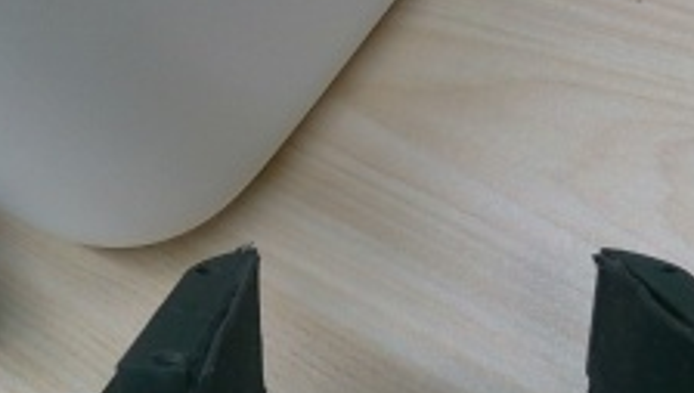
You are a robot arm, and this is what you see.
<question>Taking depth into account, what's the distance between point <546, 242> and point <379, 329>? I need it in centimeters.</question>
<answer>3.9 centimeters.</answer>
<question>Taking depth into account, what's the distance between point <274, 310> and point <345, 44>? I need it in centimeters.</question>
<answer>6.1 centimeters.</answer>
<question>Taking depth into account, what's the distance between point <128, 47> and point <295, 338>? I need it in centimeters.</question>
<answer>6.3 centimeters.</answer>
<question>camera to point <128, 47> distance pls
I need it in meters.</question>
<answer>0.109 meters.</answer>
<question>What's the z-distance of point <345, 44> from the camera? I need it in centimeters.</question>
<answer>15.4 centimeters.</answer>
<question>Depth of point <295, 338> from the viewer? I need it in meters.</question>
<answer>0.135 meters.</answer>
